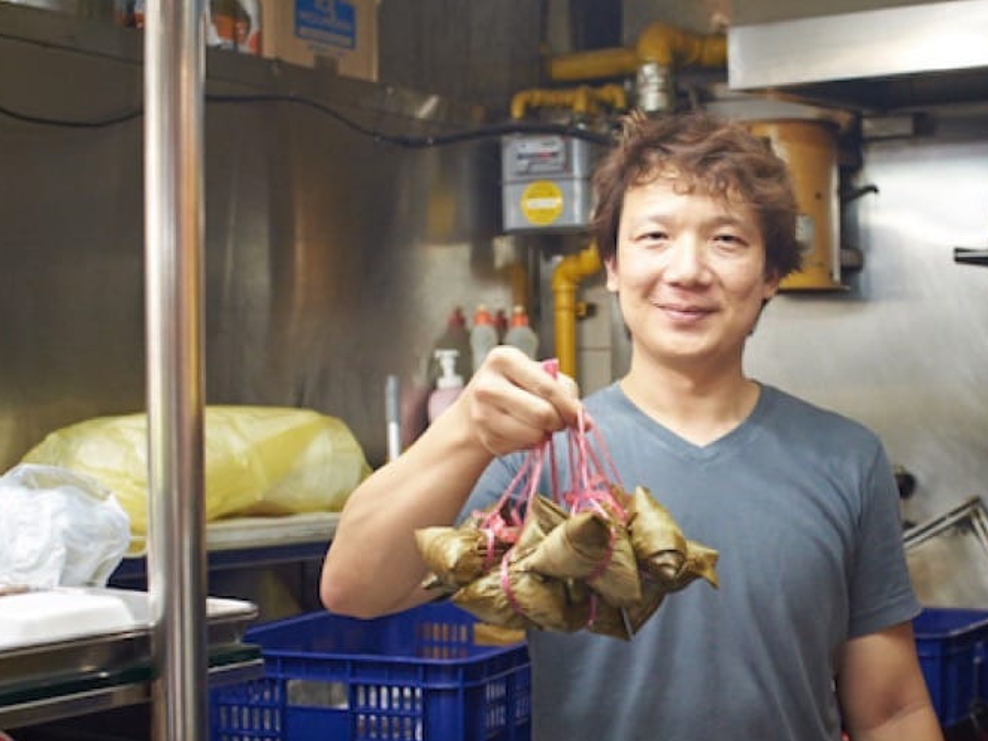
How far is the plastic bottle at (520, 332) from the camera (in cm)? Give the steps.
Opposite edges: (522, 305), (523, 353)
Real size ~ 11.8 cm
Size in pixels = sqrt((523 - 522)**2 + (353 - 305)**2) = 48 px
Focal length ~ 1630 px
Distance from the camera = focal length * real size / size in pixels = 1630 * 11.8 / 48 = 400.7 cm
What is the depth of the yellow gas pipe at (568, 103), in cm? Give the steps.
Opposite edges: (509, 106), (627, 98)
Real size ~ 29.4 cm
Size in pixels = sqrt((627 - 509)**2 + (106 - 98)**2) = 118 px
Distance from the camera = focal length * real size / size in pixels = 1630 * 29.4 / 118 = 406.1 cm
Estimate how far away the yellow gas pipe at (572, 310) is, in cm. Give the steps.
Opposite edges: (593, 245), (565, 371)
Real size ~ 33.0 cm
Size in pixels = sqrt((593 - 565)**2 + (371 - 245)**2) = 129 px
Distance from the camera = focal length * real size / size in pixels = 1630 * 33.0 / 129 = 417.0 cm
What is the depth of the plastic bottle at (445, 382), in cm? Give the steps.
Opposite edges: (443, 349), (431, 423)
Real size ~ 17.5 cm
Size in pixels = sqrt((443 - 431)**2 + (423 - 349)**2) = 75 px
Distance from the camera = focal length * real size / size in pixels = 1630 * 17.5 / 75 = 380.3 cm
